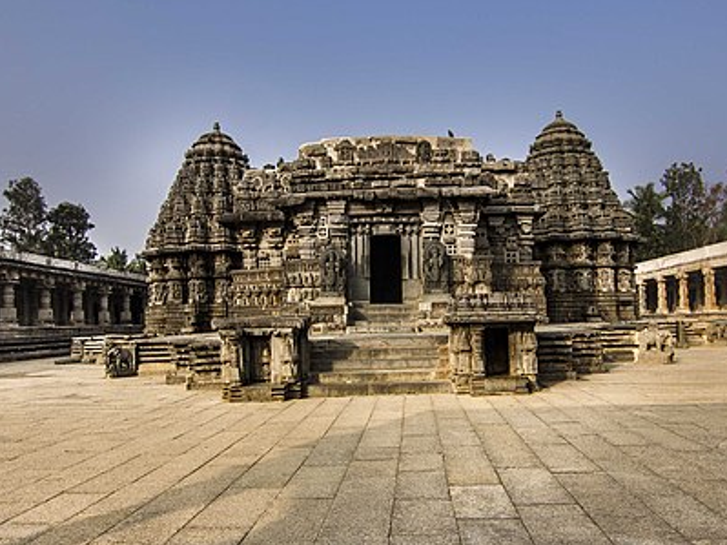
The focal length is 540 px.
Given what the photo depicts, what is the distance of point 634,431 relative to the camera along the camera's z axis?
5.81 meters

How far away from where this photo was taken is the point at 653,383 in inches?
384

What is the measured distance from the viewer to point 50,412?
861cm

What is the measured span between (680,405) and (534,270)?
10775 mm

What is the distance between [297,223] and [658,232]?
146 feet

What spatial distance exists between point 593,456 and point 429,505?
6.64ft

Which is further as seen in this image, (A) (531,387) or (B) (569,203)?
(B) (569,203)

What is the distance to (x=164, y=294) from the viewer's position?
2545 centimetres

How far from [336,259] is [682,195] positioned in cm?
4774

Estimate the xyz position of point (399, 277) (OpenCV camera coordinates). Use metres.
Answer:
(1.34, 0.23, 19.56)

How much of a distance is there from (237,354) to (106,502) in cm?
552

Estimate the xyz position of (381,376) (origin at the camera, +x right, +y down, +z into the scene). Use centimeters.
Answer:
(34, 193, 985)

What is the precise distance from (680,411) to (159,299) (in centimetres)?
2325

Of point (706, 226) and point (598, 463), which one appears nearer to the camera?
point (598, 463)

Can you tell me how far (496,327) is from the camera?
9.59 metres

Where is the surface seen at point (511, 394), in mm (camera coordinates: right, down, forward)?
(2496, 2068, 8879)

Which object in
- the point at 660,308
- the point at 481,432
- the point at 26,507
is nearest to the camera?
the point at 26,507

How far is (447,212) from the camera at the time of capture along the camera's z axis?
1701 cm

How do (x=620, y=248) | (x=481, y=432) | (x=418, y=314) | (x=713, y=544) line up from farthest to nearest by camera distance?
(x=620, y=248) > (x=418, y=314) > (x=481, y=432) > (x=713, y=544)

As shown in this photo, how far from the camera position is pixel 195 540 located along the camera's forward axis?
3.23 metres

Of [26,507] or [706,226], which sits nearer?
[26,507]

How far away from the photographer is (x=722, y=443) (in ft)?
16.7

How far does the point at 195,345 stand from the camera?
1137 centimetres
